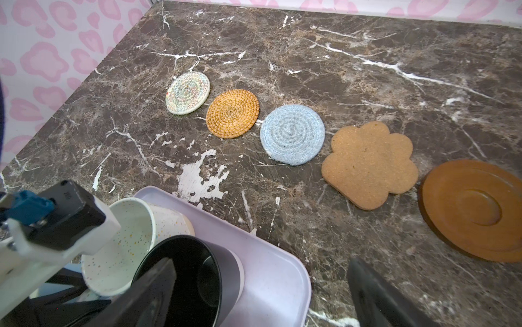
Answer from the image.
What side-to-side motion aligns the claw with the brown disc @ (470,194)?
Right: 25.6 centimetres
How far in the gripper's pointing direction does the white speckled mug @ (120,251) lie beyond the fingertips?
9.5 centimetres
What left-right shift would put the TCP in line with the white speckled mug @ (120,251)?
Left: 16.8 centimetres
